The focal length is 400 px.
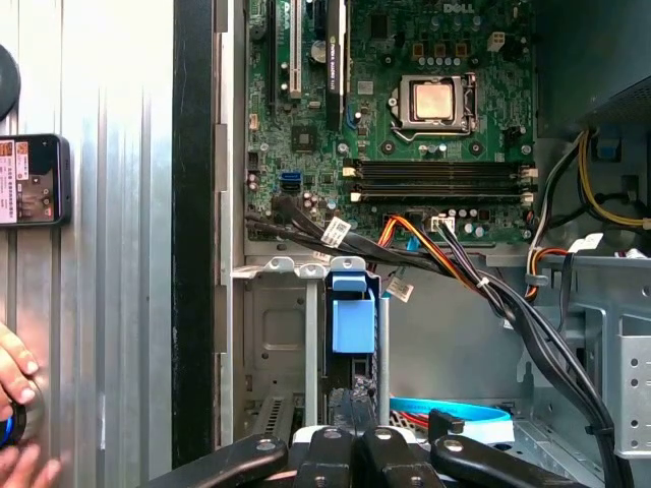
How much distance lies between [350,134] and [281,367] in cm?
20.9

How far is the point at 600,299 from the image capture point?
0.26 metres

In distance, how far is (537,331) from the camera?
25.3 cm

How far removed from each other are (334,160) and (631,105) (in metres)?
0.21

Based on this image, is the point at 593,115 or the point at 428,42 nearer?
the point at 593,115

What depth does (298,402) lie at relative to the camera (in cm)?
33.2

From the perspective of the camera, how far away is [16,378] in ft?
1.08

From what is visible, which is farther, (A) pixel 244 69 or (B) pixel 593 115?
(A) pixel 244 69

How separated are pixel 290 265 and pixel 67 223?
26.3 cm

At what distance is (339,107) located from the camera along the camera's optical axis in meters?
0.27

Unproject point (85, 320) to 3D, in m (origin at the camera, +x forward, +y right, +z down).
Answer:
(0.354, -0.212, 0.064)

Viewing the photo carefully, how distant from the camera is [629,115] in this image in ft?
0.96

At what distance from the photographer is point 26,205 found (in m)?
0.34

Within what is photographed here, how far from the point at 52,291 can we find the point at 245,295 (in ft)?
0.57

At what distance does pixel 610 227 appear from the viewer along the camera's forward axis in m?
0.34

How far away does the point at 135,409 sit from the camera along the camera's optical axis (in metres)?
0.35

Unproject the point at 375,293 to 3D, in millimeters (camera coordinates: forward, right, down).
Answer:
(212, 26, 24)

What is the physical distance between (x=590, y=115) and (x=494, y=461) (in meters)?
0.28

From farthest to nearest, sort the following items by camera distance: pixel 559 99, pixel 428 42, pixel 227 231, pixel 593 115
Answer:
pixel 428 42, pixel 559 99, pixel 593 115, pixel 227 231

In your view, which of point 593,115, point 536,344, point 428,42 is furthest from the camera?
point 428,42

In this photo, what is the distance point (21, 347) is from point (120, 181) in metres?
0.17

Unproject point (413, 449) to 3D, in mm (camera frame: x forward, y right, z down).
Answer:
(109, 24, 55)

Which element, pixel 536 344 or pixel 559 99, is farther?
pixel 559 99
